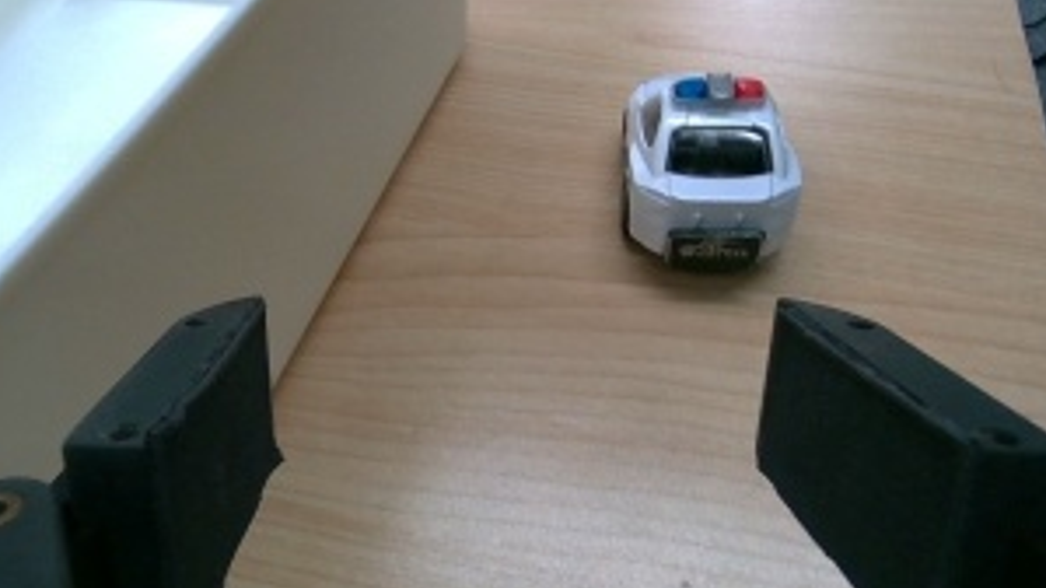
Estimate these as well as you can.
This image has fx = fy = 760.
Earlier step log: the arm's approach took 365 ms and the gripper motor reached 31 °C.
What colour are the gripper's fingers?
The gripper's fingers are dark grey, almost black.
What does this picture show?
A silvery-white toy police car sits on a wooden surface in front of two dark gripper fingers, with a pale box-like object on the left.
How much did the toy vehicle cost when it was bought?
Can't tell from the photo.
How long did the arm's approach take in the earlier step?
365 ms
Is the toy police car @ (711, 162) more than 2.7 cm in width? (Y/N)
Y.
